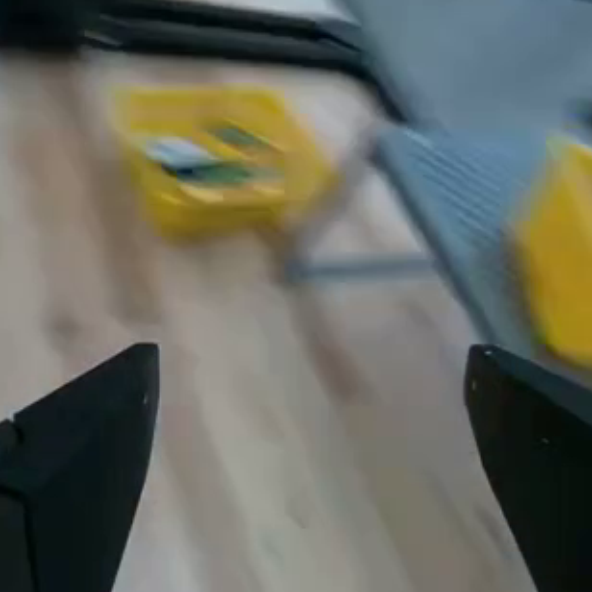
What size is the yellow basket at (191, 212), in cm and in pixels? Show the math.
Actual span ~ 14.8 cm
Opposite edges: (129, 168), (309, 137)
Span in the image = sqrt((309 - 129)**2 + (168 - 137)**2) = 183 px
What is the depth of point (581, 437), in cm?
7.4
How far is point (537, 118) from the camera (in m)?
2.865
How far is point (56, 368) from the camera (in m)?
0.373
